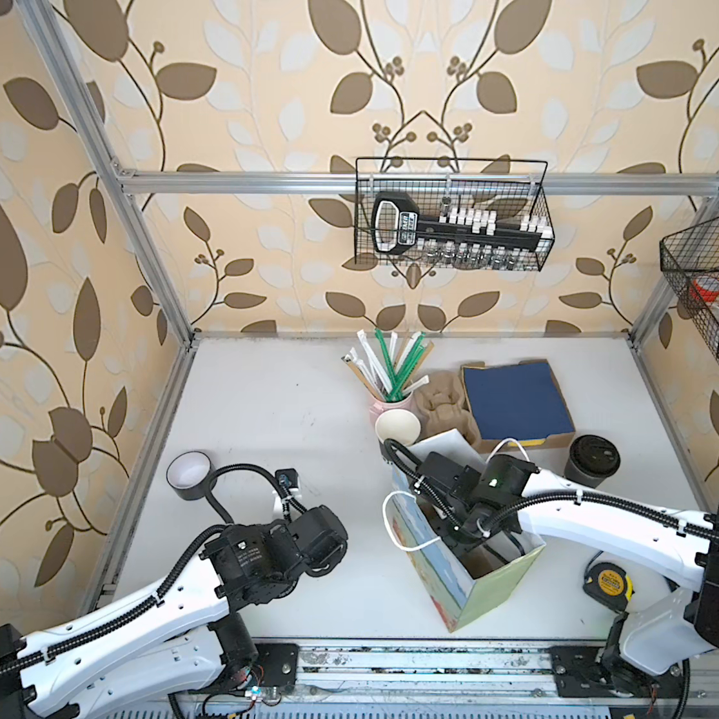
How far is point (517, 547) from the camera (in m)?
0.623
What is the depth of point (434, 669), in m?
0.766
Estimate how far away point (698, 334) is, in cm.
80.4
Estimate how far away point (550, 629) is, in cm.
80.9
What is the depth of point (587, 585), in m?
0.825
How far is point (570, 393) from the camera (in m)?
1.110
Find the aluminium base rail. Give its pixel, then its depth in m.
(459, 704), 0.727 m
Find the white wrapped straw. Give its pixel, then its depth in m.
(378, 369), 0.985 m
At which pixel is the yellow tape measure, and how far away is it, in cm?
(607, 582), 81.1 cm
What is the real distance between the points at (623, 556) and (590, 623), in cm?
39.5
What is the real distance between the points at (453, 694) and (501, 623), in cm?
13.6
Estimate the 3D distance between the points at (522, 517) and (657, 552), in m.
0.130
